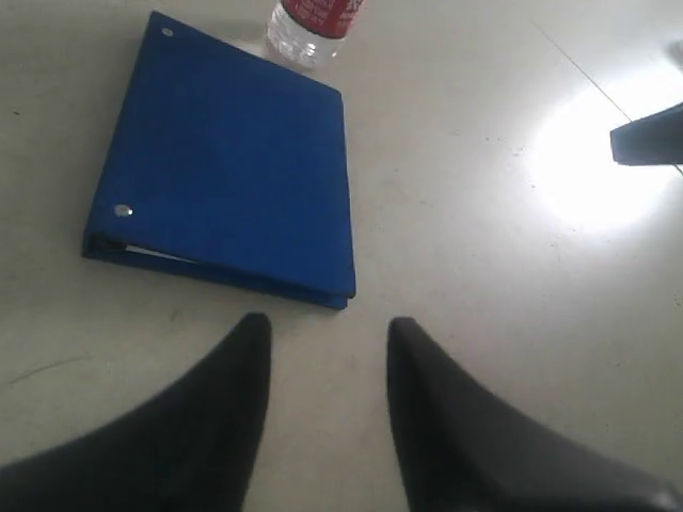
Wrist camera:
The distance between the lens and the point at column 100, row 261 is 10.4 inches.
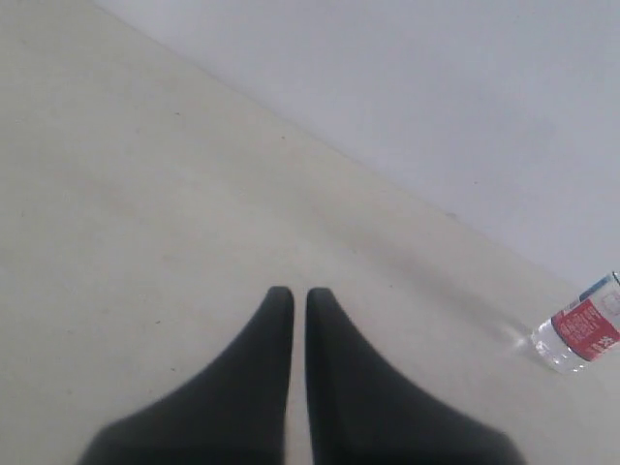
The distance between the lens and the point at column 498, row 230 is 28.9 inches.
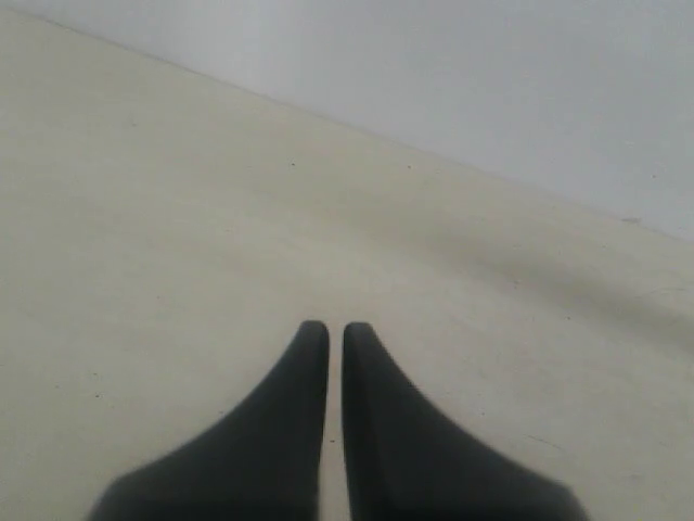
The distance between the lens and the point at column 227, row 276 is 15.5 inches.
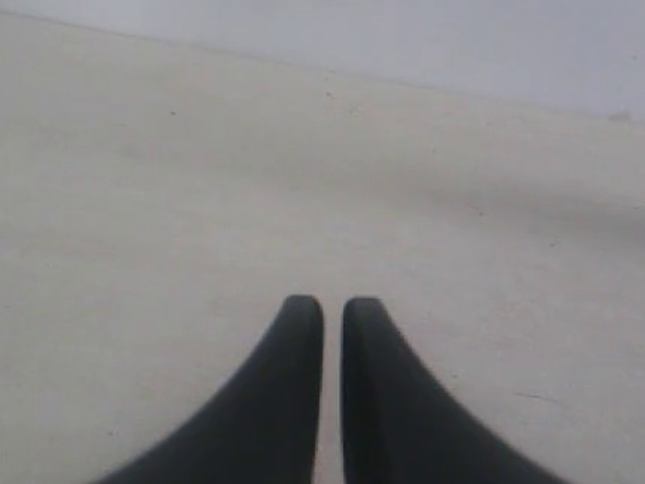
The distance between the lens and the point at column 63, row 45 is 24.2 inches.
